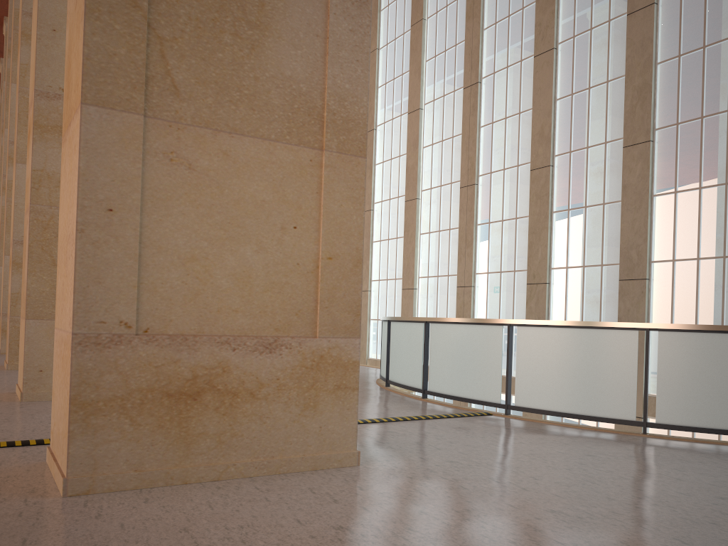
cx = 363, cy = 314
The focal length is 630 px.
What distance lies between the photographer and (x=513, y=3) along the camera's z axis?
67.0 ft

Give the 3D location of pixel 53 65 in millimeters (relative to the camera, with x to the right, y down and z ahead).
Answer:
(-5647, -4535, 11448)

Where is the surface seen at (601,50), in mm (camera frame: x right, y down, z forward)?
(6590, -7300, 17434)

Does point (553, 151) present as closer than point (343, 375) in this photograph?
No

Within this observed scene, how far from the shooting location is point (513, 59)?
2035cm

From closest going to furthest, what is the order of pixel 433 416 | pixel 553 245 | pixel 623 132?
pixel 433 416, pixel 623 132, pixel 553 245

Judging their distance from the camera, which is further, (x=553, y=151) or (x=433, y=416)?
(x=553, y=151)

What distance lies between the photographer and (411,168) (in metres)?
24.8

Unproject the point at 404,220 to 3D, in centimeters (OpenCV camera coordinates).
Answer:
(162, -379, 2531)

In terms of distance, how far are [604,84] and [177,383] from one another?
15.7m

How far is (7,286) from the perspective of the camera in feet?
74.1

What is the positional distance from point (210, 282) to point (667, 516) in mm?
4804

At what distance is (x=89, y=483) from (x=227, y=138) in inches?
140

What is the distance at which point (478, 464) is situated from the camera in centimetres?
744

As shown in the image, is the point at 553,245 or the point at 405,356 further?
the point at 553,245

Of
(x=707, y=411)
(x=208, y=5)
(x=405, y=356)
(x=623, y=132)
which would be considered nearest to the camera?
(x=208, y=5)

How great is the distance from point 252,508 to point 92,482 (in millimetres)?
1523

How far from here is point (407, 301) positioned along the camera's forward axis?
24655mm

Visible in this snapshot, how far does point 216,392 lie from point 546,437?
17.5 ft

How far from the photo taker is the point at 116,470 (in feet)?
19.1

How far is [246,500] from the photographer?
5.68 m

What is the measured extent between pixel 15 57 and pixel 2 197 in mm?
7751

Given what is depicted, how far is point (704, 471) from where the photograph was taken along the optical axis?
7.48m
